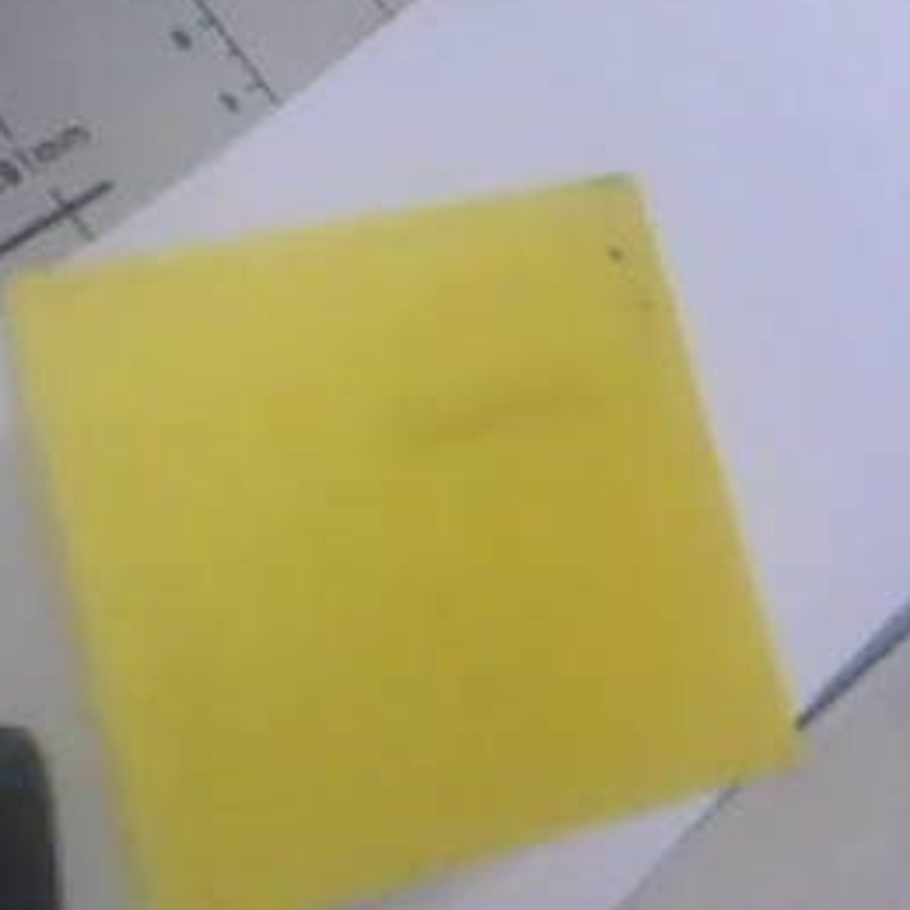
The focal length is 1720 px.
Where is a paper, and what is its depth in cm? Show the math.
Position in the image: (414, 596)
Edge pixels: (77, 624), (709, 439)
Span in the image = sqrt((709 - 77)**2 + (624 - 439)**2) = 659 px
True span ~ 6.1 cm
Depth = focal length * true span / span in the image = 1720 * 6.1 / 659 = 15.9 cm
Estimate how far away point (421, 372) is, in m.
0.159
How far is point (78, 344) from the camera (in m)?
0.153
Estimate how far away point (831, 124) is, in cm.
24.6
